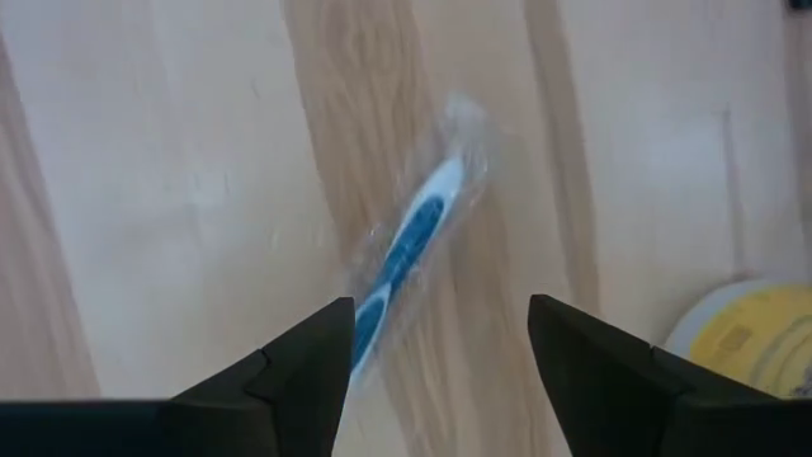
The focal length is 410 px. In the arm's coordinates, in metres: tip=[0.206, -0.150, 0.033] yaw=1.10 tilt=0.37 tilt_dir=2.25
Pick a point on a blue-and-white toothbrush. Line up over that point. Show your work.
Blue-and-white toothbrush: at (426, 213)
Spot straight below the gripper: (411, 276)
Offset right in the picture ≈ 0.007 m
Offset up in the picture ≈ 0.026 m
Picture right, in the arm's axes = (cos(yaw), sin(yaw)) = (cos(1.10), sin(1.10)) = (0.454, 0.891)
Picture up, in the arm's axes = (-sin(yaw), cos(yaw)) = (-0.891, 0.454)
Move = offset right × picture right + offset up × picture up = 0.007 × (0.454, 0.891) + 0.026 × (-0.891, 0.454) = (-0.020, 0.018) m
Target = tip + move = (0.206, -0.150) + (-0.020, 0.018) = (0.186, -0.132) m
Distance to move = √((-0.020)² + 0.018²) = 0.027 m
Lined up to begin with (within 0.02 m)? 0.027 ≥ 0.02, so no
